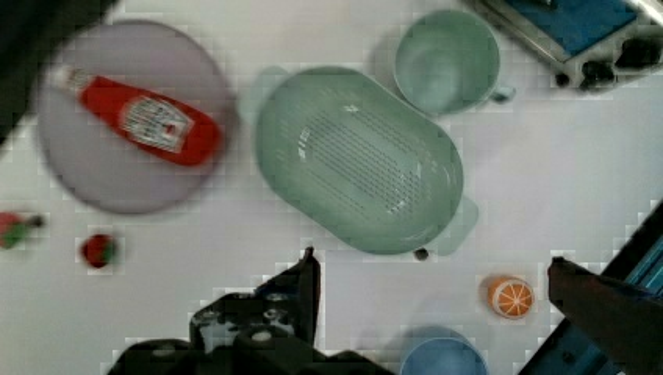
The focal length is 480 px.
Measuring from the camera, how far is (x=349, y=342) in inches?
23.49

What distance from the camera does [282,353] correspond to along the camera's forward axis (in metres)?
0.095

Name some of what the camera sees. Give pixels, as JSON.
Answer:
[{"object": "strainer", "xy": [358, 157]}]

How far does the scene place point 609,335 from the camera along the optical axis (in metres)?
0.135

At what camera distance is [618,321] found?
131mm
